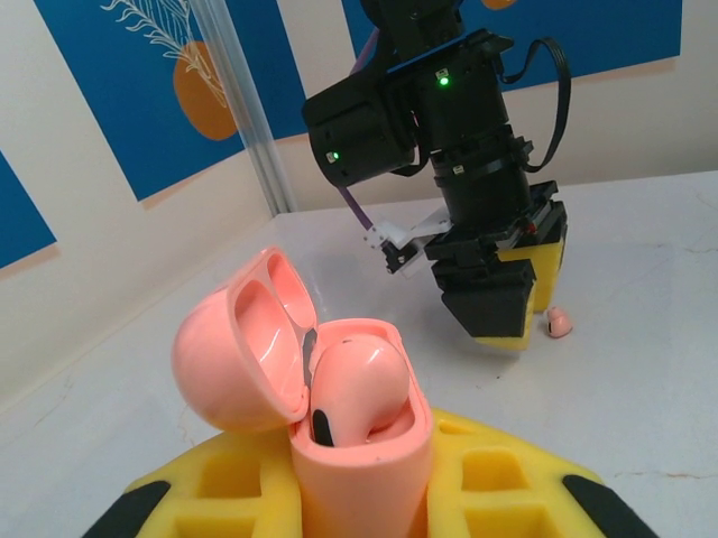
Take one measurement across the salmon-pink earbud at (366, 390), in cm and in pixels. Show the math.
True size ≈ 1.7 cm
Endpoints: (311, 390), (408, 390)
Size in pixels = 408 - 311 = 97 px
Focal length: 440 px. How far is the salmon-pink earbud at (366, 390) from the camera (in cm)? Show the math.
Distance = focal length · true size / size in pixels = 440 · 1.7 / 97 = 7.7 cm
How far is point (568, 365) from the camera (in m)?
0.306
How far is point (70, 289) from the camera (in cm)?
54.9
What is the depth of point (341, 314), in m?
0.453
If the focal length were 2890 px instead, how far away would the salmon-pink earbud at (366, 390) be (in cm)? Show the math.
Distance = focal length · true size / size in pixels = 2890 · 1.7 / 97 = 50.6 cm
